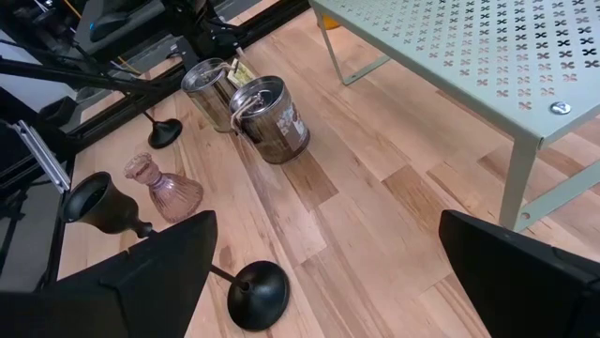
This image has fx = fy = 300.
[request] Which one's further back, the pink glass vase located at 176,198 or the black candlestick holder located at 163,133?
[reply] black candlestick holder
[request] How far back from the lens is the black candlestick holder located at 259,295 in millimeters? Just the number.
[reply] 295
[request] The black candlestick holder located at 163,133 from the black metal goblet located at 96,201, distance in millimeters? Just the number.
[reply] 405
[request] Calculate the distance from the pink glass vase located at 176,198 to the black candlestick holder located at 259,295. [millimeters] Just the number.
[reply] 192
